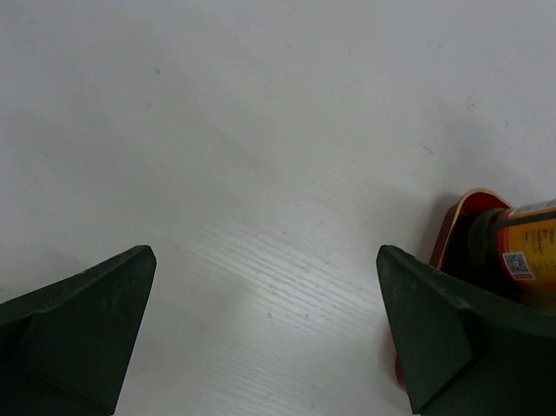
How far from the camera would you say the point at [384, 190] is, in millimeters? ~277 millimeters
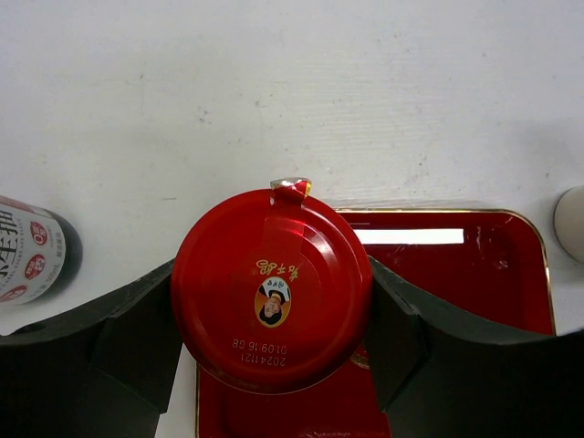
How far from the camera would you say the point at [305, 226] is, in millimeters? ~112 millimeters
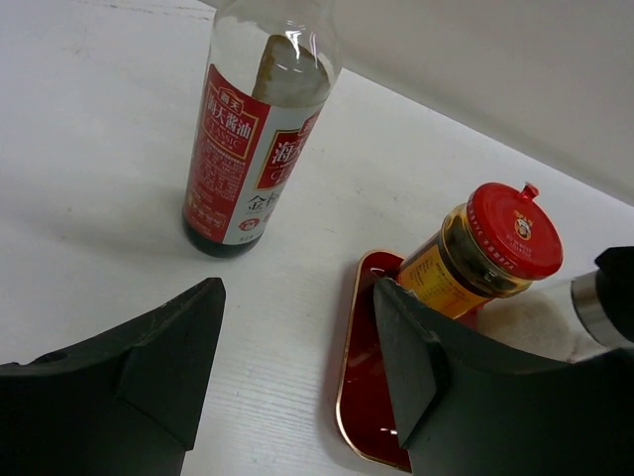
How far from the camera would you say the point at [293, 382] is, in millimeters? ~271 millimeters
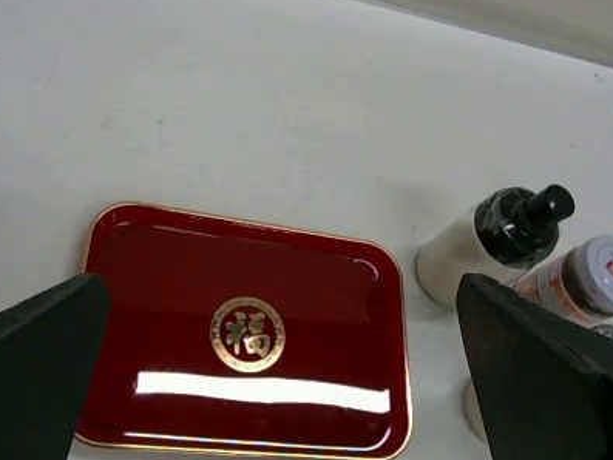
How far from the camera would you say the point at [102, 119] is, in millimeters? ~471 millimeters
